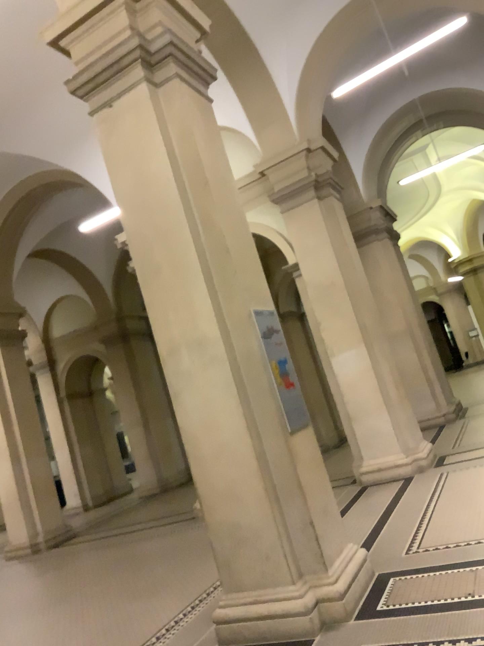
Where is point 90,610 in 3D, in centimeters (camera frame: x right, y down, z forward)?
(-128, 252, 463)

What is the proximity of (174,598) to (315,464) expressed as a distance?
1902mm

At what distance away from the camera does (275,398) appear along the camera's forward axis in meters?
3.72

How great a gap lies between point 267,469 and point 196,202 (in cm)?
193

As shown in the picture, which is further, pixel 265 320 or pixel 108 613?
pixel 108 613

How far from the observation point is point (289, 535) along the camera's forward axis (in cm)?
353

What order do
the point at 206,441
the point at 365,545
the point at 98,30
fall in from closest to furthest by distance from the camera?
1. the point at 206,441
2. the point at 98,30
3. the point at 365,545

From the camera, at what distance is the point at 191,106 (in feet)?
13.5

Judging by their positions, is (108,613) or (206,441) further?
(108,613)

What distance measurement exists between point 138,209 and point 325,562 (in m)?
2.78

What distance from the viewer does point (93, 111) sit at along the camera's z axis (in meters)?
4.22

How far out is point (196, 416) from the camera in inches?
148

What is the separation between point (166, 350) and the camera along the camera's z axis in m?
3.88

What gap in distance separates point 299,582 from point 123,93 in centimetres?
365

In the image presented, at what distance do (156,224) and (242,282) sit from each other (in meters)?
0.75

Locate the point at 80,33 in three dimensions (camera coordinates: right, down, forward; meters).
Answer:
(-1.25, -2.22, 4.25)

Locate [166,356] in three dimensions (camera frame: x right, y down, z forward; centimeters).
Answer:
(-53, 28, 388)

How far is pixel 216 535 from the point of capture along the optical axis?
3.68 m

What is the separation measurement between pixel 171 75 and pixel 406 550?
4003mm

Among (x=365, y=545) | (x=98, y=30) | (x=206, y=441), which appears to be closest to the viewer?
(x=206, y=441)

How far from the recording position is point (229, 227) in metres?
3.97

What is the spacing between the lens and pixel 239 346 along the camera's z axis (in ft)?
12.3
